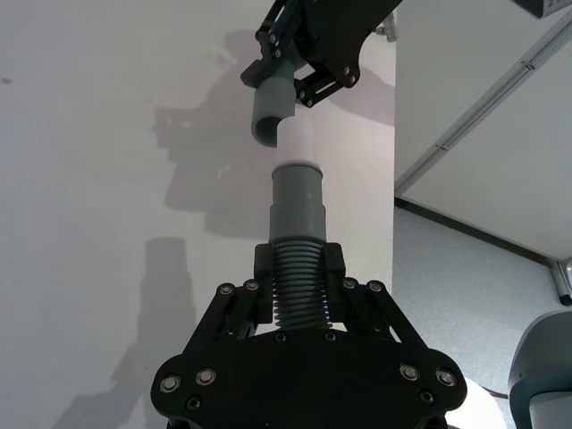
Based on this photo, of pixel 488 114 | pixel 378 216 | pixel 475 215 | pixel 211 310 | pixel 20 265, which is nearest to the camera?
pixel 211 310

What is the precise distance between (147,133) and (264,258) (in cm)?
17.0

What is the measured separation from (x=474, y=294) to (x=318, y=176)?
4.780ft

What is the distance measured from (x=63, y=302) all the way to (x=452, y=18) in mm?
1086

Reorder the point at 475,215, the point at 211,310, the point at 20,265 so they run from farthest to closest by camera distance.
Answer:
the point at 475,215 → the point at 20,265 → the point at 211,310

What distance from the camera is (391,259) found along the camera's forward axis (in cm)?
29.4

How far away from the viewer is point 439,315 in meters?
1.277

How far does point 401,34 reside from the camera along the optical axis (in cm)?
97.4

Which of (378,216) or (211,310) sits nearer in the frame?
(211,310)

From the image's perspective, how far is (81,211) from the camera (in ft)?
0.712

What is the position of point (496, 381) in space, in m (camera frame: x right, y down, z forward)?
(0.748, 0.588, 1.234)

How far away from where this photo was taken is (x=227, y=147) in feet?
0.987

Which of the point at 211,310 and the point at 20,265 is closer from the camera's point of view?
the point at 211,310

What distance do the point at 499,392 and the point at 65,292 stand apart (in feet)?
4.766

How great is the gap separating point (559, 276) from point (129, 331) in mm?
1998

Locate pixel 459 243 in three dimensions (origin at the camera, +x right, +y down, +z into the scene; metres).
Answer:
(0.756, 0.122, 1.517)

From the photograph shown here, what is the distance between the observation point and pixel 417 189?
1427 millimetres

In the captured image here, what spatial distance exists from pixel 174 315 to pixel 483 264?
63.07 inches

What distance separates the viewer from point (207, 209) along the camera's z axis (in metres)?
0.261

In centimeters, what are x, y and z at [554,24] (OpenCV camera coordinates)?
(69.8, -49.5, 90.5)

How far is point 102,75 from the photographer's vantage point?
0.288 m

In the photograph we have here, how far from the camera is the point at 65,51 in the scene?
0.936ft

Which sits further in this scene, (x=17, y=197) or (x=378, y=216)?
(x=378, y=216)
